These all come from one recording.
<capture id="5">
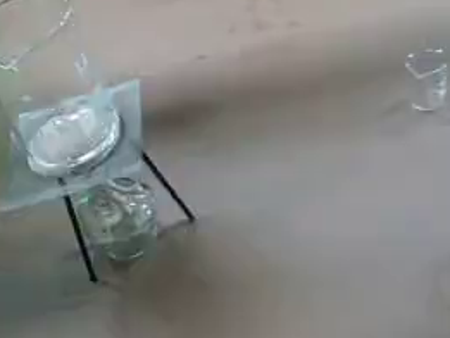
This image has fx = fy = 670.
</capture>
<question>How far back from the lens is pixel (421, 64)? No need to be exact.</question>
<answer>Approx. 725 mm</answer>
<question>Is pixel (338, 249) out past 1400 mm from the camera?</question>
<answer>No</answer>
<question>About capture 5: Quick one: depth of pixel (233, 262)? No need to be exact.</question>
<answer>Approx. 601 mm</answer>
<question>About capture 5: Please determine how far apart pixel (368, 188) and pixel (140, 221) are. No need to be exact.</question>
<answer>Approx. 212 mm</answer>
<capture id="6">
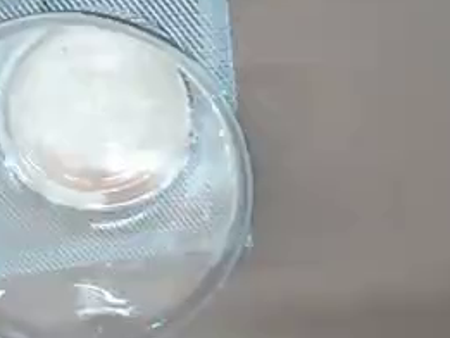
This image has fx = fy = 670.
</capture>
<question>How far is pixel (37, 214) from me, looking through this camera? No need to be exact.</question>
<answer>Approx. 286 mm</answer>
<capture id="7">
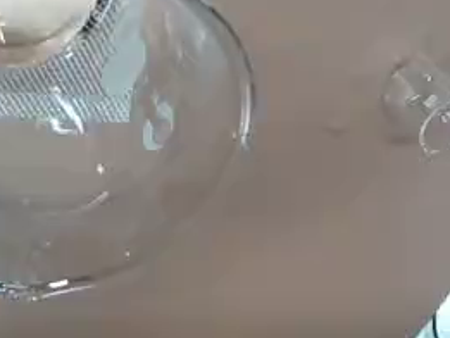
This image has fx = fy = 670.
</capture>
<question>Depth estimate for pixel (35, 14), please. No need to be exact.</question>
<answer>Approx. 245 mm</answer>
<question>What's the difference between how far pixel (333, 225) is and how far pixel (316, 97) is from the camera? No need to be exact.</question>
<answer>Approx. 105 mm</answer>
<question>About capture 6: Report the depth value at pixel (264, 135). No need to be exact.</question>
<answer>Approx. 426 mm</answer>
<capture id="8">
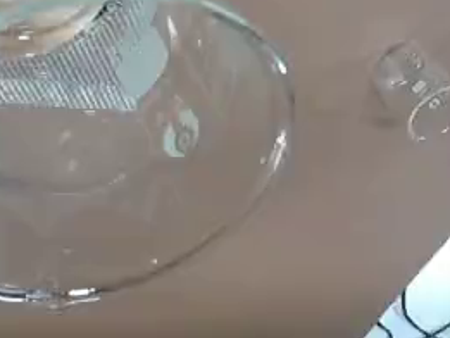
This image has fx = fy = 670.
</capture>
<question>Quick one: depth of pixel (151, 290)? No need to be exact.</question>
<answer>Approx. 622 mm</answer>
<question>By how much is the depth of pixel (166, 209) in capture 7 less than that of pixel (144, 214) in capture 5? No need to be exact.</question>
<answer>427 mm</answer>
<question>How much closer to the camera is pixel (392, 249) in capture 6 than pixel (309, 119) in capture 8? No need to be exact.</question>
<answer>78 mm</answer>
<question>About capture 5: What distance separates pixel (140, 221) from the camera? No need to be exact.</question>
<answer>Approx. 620 mm</answer>
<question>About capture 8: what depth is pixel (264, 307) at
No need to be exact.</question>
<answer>Approx. 722 mm</answer>
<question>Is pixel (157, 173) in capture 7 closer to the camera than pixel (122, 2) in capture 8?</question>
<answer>Yes</answer>
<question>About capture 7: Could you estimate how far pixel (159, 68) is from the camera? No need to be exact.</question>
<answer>Approx. 241 mm</answer>
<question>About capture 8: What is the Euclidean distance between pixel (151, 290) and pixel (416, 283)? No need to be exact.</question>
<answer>Approx. 358 mm</answer>
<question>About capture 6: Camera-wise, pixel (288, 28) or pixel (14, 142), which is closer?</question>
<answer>Pixel (14, 142)</answer>
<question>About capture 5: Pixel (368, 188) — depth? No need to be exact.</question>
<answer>Approx. 623 mm</answer>
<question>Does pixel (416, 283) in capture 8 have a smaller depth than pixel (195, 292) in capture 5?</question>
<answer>No</answer>
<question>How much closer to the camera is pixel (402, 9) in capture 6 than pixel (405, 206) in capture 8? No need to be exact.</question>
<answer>266 mm</answer>
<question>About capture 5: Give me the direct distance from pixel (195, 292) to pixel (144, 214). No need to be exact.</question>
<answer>Approx. 90 mm</answer>
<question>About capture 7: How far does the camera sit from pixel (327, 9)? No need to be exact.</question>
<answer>Approx. 459 mm</answer>
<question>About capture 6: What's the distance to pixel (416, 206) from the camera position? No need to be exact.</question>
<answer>Approx. 452 mm</answer>
